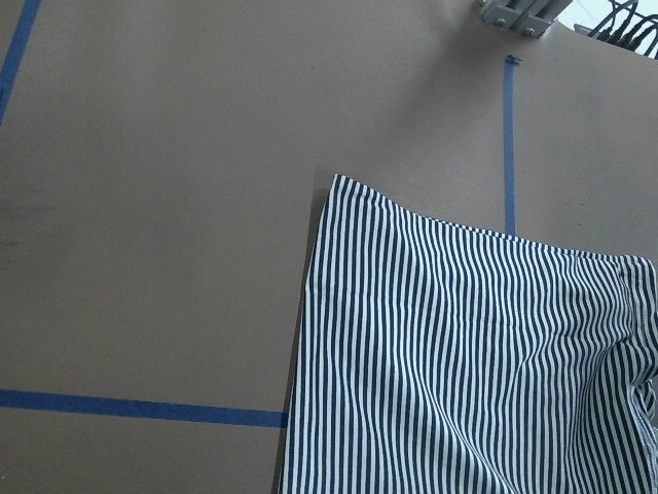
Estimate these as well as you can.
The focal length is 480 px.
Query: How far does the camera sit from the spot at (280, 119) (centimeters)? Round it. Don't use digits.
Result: thirty-eight centimetres
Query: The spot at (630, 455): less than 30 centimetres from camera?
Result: no
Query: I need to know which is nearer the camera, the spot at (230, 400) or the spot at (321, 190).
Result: the spot at (230, 400)
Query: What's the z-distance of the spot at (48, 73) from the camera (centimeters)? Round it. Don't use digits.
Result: thirty-four centimetres
